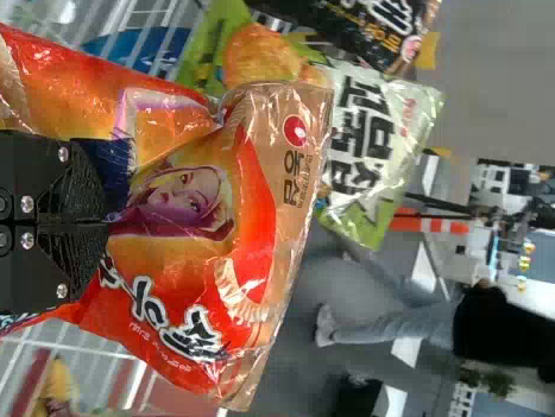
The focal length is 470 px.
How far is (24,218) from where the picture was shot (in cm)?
11.8

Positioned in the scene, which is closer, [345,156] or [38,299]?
[38,299]

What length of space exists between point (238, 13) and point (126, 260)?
318 millimetres

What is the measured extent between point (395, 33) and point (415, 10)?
3.1 cm

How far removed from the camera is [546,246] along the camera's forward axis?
659.1cm

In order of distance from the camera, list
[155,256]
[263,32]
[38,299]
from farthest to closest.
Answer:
[263,32], [155,256], [38,299]

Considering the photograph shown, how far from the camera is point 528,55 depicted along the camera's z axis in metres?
1.663

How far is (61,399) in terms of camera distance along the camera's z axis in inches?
13.03

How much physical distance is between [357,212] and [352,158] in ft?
0.160

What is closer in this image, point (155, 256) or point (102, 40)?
point (155, 256)

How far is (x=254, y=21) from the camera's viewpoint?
0.441 meters

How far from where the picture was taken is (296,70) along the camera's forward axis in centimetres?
39.7

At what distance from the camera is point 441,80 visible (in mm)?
1923

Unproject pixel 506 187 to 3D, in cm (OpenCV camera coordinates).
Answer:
(312.0, -29.1, 643.6)

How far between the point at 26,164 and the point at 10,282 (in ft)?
0.099

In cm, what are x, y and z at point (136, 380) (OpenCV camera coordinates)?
(-13.3, 16.3, 43.4)

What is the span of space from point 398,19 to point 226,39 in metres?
0.168

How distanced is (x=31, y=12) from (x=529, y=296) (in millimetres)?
7179

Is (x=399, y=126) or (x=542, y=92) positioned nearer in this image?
(x=399, y=126)

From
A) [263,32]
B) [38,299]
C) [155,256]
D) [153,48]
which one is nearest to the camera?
[38,299]

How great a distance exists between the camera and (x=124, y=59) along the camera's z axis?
48.1 centimetres

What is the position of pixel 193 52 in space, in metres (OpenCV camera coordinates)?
(-0.075, -0.138, 0.416)

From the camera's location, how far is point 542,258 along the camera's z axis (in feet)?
21.562
